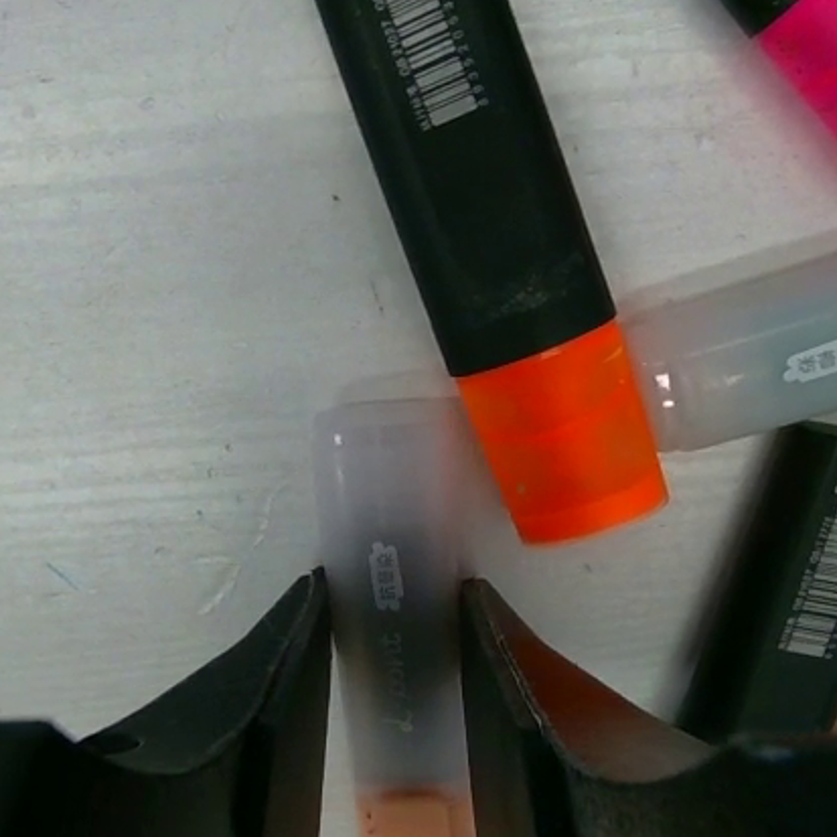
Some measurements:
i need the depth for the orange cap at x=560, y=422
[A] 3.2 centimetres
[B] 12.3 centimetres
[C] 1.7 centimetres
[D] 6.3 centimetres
B
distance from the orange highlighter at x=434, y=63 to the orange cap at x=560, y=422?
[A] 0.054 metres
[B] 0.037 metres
A
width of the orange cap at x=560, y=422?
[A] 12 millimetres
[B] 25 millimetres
B
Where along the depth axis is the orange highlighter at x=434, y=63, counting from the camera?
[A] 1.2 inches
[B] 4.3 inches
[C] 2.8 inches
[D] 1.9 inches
B
